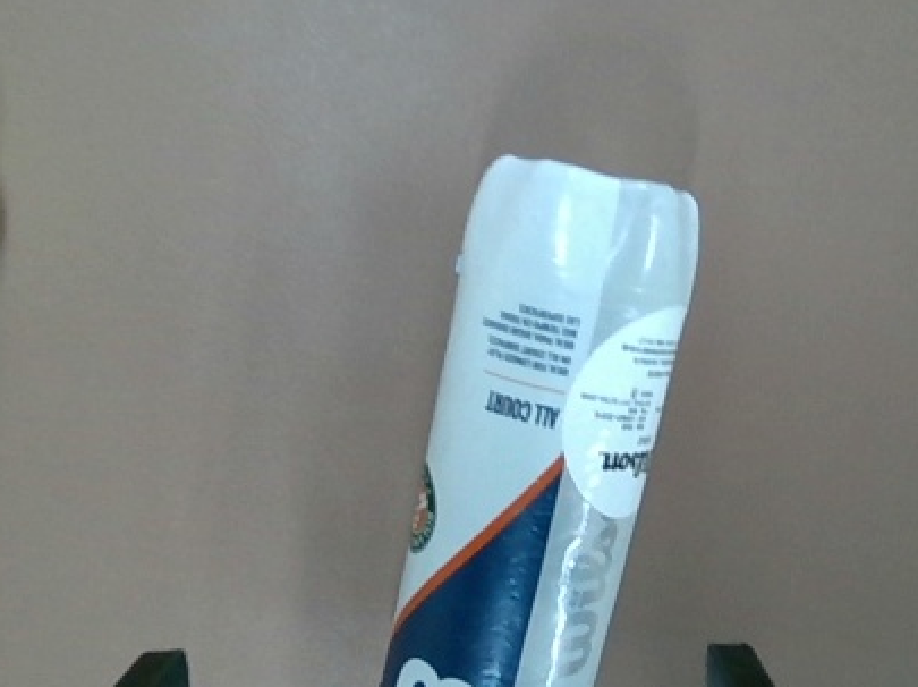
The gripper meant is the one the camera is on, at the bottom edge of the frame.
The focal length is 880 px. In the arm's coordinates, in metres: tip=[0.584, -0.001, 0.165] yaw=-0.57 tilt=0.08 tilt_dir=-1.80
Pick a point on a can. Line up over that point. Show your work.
Can: at (547, 502)
Going straight down, the gripper lands at: (457, 469)
Gap right in the image ≈ 0.026 m
Gap up in the image ≈ -0.008 m
Image right, in the arm's axes = (cos(yaw), sin(yaw)) = (cos(-0.57), sin(-0.57)) = (0.842, -0.540)
Image up, in the arm's axes = (-sin(yaw), cos(yaw)) = (0.540, 0.842)
Move = gap right × image right + gap up × image up = 0.026 × (0.842, -0.540) + (-0.008) × (0.540, 0.842) = (0.018, -0.021) m
New position = tip + move = (0.584, -0.001) + (0.018, -0.021) = (0.602, -0.022) m
Length of the move = √(0.018² + (-0.021)²) = 0.028 m
Lined up to begin with (within 0.02 m)? 0.028 ≥ 0.02, so no
